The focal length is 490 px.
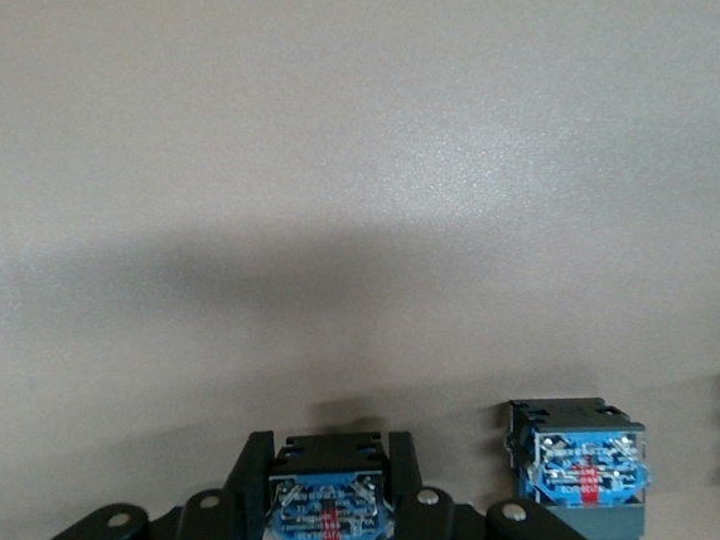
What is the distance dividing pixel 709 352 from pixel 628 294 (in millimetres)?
35

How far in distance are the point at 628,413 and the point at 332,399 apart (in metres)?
0.103

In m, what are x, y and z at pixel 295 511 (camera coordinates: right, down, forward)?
(-0.018, 0.069, 0.138)

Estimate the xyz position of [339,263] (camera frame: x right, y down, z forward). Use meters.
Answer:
(-0.007, -0.002, 0.165)

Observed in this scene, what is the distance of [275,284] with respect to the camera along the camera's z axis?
0.166 meters

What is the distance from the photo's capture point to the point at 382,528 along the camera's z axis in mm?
136

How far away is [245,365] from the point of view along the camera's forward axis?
169mm

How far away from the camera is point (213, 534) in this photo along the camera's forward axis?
0.324ft

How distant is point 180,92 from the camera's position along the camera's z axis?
0.161 meters

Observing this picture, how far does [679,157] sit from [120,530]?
0.189 meters

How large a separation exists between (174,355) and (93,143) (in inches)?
3.01

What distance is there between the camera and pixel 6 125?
0.536 ft

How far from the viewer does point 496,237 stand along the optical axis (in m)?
0.162

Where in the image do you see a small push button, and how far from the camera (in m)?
[332, 511], 0.137 m

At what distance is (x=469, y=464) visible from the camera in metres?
0.169
